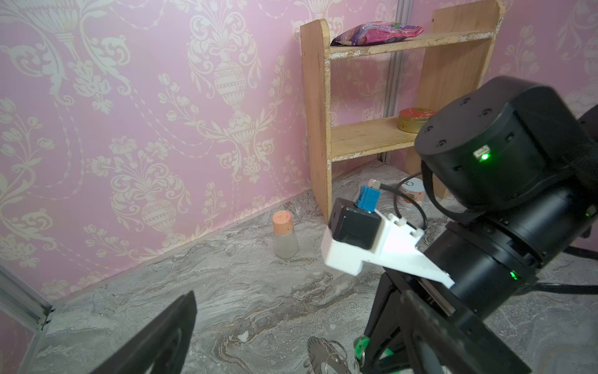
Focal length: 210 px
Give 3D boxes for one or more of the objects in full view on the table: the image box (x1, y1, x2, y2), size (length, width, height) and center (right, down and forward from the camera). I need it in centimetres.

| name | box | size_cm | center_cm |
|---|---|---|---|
| clear plastic container | [272, 210, 299, 259] | [5.7, 4.3, 11.5] | [-3.3, 12.0, 54.5] |

